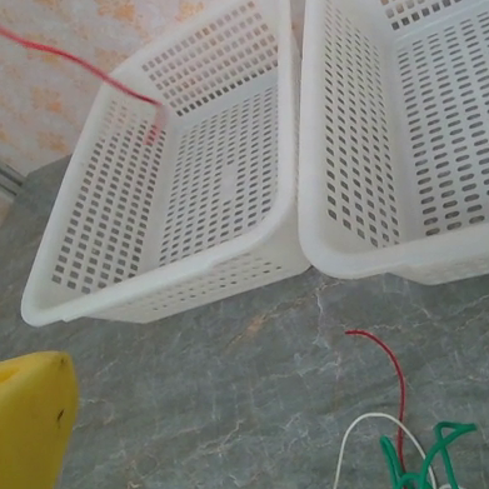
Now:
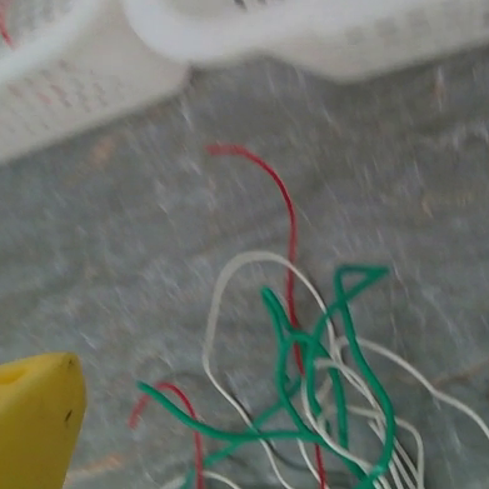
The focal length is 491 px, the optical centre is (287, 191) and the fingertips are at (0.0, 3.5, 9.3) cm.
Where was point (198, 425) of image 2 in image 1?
out of view
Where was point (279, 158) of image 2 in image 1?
[390, 341]
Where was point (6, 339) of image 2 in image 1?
[166, 475]
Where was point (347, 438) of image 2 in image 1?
out of view
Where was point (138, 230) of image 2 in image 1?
[279, 391]
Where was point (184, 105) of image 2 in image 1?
[318, 296]
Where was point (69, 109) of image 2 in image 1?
[232, 284]
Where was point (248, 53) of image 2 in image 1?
[373, 275]
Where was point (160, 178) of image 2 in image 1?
[298, 350]
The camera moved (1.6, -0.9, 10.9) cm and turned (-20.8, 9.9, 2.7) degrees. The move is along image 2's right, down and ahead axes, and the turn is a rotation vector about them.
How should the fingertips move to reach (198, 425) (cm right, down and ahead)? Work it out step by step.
Match in image 1: out of view, so can't triangulate
Estimated depth ≈ 21.9 cm
Right of the camera ≈ -4.0 cm
Down from the camera ≈ 10.6 cm
Offset = (right, down, depth) - fingertips = (-4.0, 10.6, 21.9) - (0.0, 3.5, 9.3) = (-4.0, 7.1, 12.6) cm
Between the fingers? no
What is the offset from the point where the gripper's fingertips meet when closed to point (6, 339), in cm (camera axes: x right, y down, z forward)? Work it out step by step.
Match in image 1: (166, 475)
Lens distortion: small
Corrected for the turn = (166, 475) rotated by (20.8, -9.9, -2.7) degrees = (102, 286)
Disparity in x = 102 - 6 = 96 px
Pixels from centre = 102 - 287 = -185 px
Depth = (focal length × move right - pixels from centre × move ahead) / disparity = (491 × 1.6 - (-185) × 10.9) / 96 = (785.6 - (-2016.5)) / 96 = 2802.1 / 96 = 29.2 cm
Right of the camera ≈ -16.9 cm
Down from the camera ≈ 9.0 cm
Offset = (right, down, depth) - fingertips = (-16.9, 9.0, 29.2) - (0.0, 3.5, 9.3) = (-16.9, 5.5, 19.9) cm
Between the fingers? no
